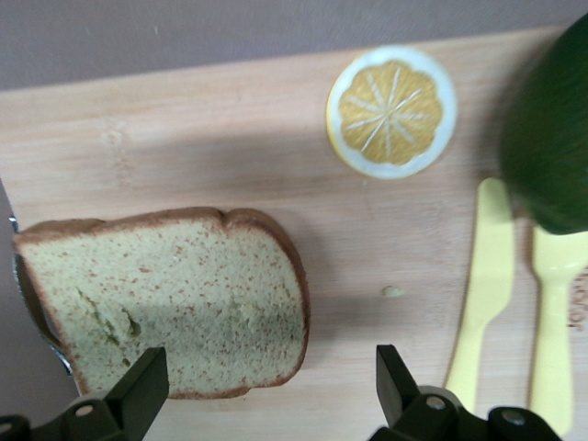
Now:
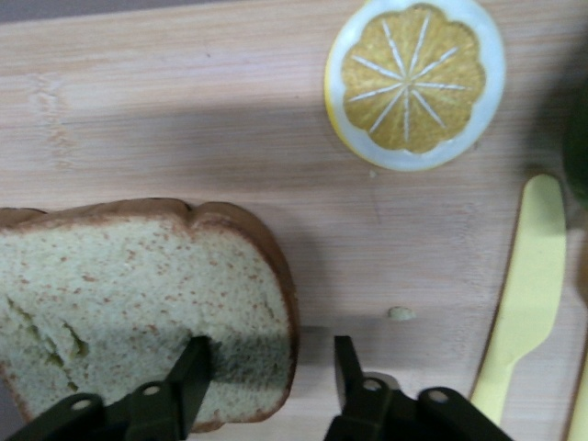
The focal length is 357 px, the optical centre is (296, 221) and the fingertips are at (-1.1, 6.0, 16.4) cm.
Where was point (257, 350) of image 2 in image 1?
[277, 324]
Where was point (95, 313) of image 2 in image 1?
[147, 299]
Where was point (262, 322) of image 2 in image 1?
[281, 300]
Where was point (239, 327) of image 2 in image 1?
[263, 305]
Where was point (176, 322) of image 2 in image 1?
[211, 304]
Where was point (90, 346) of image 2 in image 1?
[141, 327]
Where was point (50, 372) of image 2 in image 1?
[109, 350]
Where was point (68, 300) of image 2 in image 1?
[126, 289]
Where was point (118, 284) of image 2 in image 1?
[167, 273]
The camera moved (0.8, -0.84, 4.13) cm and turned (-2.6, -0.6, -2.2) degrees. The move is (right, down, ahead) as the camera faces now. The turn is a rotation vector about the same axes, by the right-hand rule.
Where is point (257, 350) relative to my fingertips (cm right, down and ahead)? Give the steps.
Same point in image 1: (277, 324)
Lens distortion: small
Corrected for the turn = (277, 324) rotated by (2.6, 0.6, 2.2) degrees = (277, 306)
Disparity in y = 306 - 350 = -44 px
Pixels from centre = 306 - 221 = 85 px
Depth = (focal length * move down - pixels from centre * move ahead) / disparity = (357 * (-0.84) - 85 * 4.13) / (-44) = (-299.88 - 351.05) / (-44) = -650.93 / (-44) = 14.8 cm
Right of the camera = (x - centre x) * depth / focal length = (257 - 296) * 14.8 / 357 = -1.6 cm
Down from the camera = (y - centre y) * depth / focal length = (350 - 221) * 14.8 / 357 = 5.3 cm
From the fingertips = (right, down, depth) - fingertips = (-1.6, 5.3, 14.8) - (-1.1, 6.0, 16.4) = (-0.5, -0.7, -1.6) cm
Would the fingertips close on that exact spot? yes
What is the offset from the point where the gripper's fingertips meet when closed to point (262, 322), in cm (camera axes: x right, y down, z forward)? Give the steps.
Same point in image 1: (281, 300)
Lens distortion: small
Corrected for the turn = (281, 300) rotated by (2.6, 0.6, 2.2) degrees = (282, 283)
Disparity in y = 283 - 322 = -39 px
Pixels from centre = 283 - 221 = 62 px
Depth = (focal length * move down - pixels from centre * move ahead) / disparity = (357 * (-0.84) - 62 * 4.13) / (-39) = (-299.88 - 256.06) / (-39) = -555.94 / (-39) = 14.3 cm
Right of the camera = (x - centre x) * depth / focal length = (262 - 296) * 14.3 / 357 = -1.4 cm
Down from the camera = (y - centre y) * depth / focal length = (322 - 221) * 14.3 / 357 = 4.0 cm
From the fingertips = (right, down, depth) - fingertips = (-1.4, 4.0, 14.3) - (-1.1, 6.0, 16.4) = (-0.3, -2.0, -2.1) cm
Would the fingertips close on that exact spot? no
